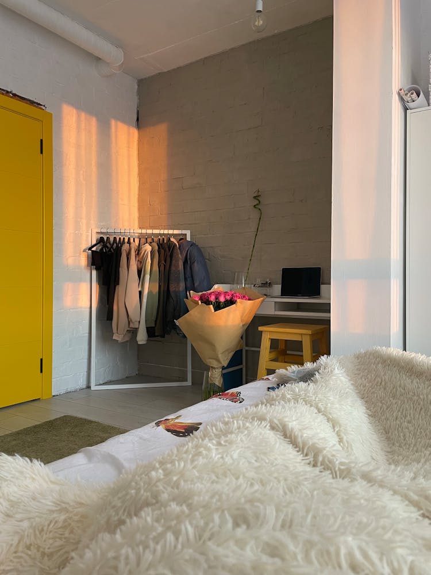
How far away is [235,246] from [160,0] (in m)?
2.02

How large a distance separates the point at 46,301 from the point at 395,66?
3.03m

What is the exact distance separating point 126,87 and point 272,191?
1984 millimetres

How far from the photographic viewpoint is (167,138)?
4523 mm

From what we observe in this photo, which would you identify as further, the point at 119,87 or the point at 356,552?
the point at 119,87

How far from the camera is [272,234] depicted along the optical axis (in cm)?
390

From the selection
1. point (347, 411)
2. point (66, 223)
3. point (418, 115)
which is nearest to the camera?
point (347, 411)

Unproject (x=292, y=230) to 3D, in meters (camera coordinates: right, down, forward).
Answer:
(0.65, -0.48, 3.80)

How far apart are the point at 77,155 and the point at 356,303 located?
295 cm

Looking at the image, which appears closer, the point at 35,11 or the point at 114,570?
the point at 114,570

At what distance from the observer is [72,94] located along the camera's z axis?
4020 mm

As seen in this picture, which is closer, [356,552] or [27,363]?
[356,552]

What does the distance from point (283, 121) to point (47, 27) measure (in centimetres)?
200

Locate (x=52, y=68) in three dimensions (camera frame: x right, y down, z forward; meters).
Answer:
(-1.39, -1.87, 3.83)

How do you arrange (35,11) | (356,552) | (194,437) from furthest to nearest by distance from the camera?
(35,11), (194,437), (356,552)

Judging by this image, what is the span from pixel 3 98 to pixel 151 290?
6.18 feet

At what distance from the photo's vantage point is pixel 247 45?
13.2 feet

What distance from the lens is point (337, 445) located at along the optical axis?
65 centimetres

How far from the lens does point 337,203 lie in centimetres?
231

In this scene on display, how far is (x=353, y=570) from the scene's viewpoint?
1.05 feet

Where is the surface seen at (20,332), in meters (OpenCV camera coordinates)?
(-1.54, 0.35, 3.55)

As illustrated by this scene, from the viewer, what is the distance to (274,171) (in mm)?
3891

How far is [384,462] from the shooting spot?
2.78 ft
